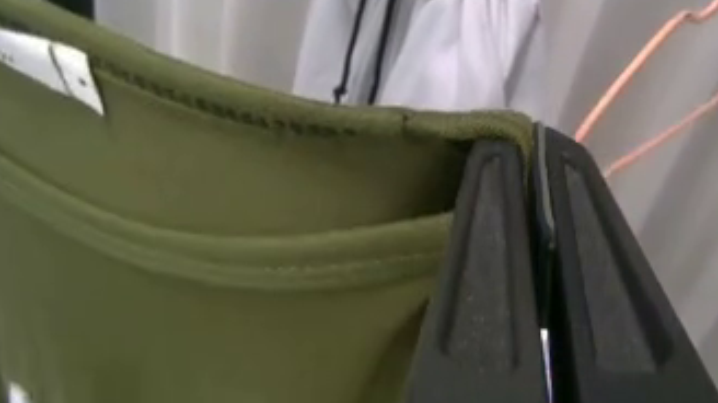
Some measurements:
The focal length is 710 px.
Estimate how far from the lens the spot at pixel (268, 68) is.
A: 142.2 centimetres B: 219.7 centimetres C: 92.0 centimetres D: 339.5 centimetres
A
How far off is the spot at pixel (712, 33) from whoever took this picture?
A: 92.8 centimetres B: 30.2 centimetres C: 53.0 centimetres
A
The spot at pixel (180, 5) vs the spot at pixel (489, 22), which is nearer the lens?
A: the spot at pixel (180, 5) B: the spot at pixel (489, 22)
B
